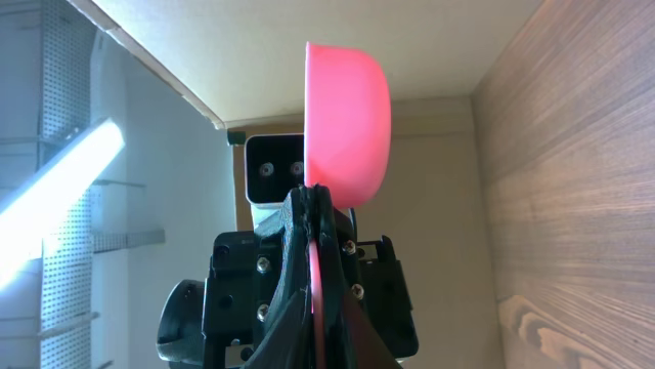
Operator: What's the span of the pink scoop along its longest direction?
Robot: Roughly 6.2cm.
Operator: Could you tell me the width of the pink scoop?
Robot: Best guess: 3.1cm.
